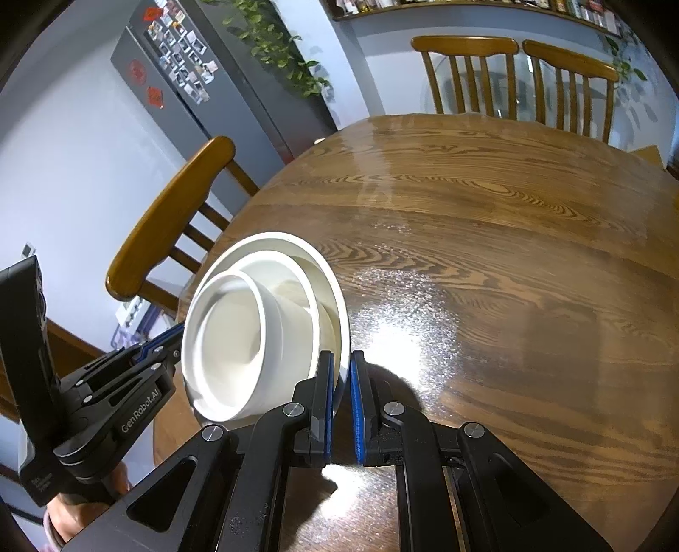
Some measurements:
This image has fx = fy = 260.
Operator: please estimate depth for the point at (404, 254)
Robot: Approximately 28.1 centimeters.
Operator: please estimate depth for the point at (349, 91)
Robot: Approximately 98.5 centimeters.
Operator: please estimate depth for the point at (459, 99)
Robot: Approximately 75.3 centimeters.
